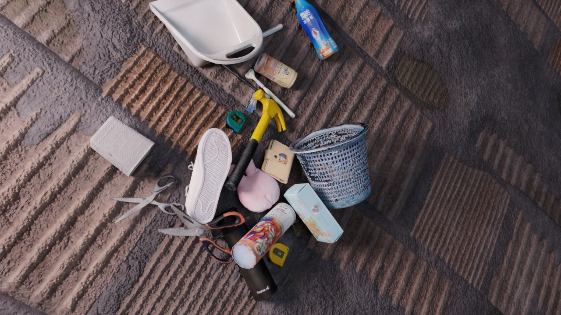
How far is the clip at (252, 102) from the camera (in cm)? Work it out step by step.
Opposite edges: (253, 94), (250, 113)
Actual span across the view ≈ 5.4 cm
Apparent span = √((253 − 250)² + (113 − 94)²) = 19 px
Focal length ≈ 400 px
Distance = focal length × actual span / apparent span = 400 × 5.4 / 19 = 113.7 cm
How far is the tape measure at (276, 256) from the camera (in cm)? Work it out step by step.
Opposite edges: (282, 243), (273, 263)
Actual span across the view ≈ 5.9 cm
Apparent span = √((282 − 273)² + (263 − 243)²) = 22 px
Distance = focal length × actual span / apparent span = 400 × 5.9 / 22 = 107.3 cm
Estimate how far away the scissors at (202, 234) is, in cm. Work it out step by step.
Opposite edges: (160, 229), (229, 263)
Actual span across the view ≈ 18.2 cm
Apparent span = √((229 − 160)² + (263 − 229)²) = 77 px
Distance = focal length × actual span / apparent span = 400 × 18.2 / 77 = 94.5 cm
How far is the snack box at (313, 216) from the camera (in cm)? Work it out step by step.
Opposite edges: (293, 185), (334, 242)
Actual span across the view ≈ 18.8 cm
Apparent span = √((334 − 293)² + (242 − 185)²) = 70 px
Distance = focal length × actual span / apparent span = 400 × 18.8 / 70 = 107.4 cm
